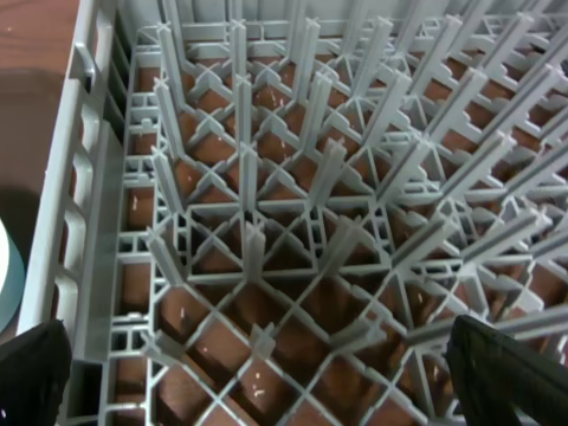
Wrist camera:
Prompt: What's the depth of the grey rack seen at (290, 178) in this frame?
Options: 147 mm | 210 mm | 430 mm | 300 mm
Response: 300 mm

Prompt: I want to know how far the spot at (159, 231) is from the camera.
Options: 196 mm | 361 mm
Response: 196 mm

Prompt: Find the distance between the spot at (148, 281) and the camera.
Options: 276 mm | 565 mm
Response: 276 mm

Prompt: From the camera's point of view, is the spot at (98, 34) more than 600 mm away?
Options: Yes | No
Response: No

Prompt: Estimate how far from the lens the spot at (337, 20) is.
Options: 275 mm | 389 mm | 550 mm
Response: 389 mm

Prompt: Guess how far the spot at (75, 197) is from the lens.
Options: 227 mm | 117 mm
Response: 227 mm

